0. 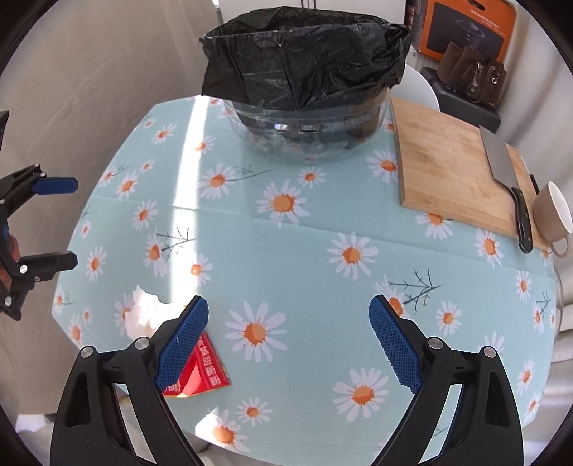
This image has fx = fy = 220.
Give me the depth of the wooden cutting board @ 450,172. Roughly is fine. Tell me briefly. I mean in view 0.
Approximately 245 mm.

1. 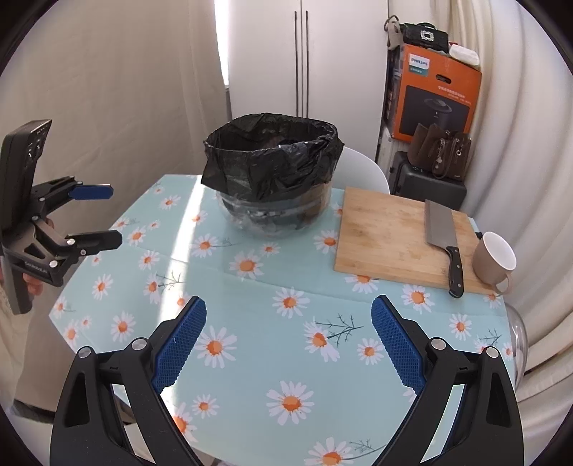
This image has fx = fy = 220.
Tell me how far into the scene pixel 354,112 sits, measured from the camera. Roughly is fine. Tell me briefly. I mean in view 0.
Around 197 mm.

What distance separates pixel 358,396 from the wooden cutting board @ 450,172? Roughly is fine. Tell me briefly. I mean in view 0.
~316 mm

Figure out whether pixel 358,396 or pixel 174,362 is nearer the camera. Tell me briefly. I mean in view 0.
Pixel 174,362.

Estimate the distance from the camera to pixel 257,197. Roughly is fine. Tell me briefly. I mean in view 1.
319 mm from the camera.

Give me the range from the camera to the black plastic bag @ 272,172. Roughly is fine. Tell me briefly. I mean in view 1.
Estimated at 292 mm.

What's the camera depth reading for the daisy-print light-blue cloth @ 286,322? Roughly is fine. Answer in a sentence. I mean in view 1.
The camera is 305 mm from the daisy-print light-blue cloth @ 286,322.

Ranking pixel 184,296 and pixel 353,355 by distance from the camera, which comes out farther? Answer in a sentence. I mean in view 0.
Pixel 184,296 is more distant.

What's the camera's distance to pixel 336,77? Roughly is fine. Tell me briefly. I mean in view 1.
Roughly 1014 mm.

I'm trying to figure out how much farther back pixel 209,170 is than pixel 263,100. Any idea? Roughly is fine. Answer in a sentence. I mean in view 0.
That's about 125 mm.

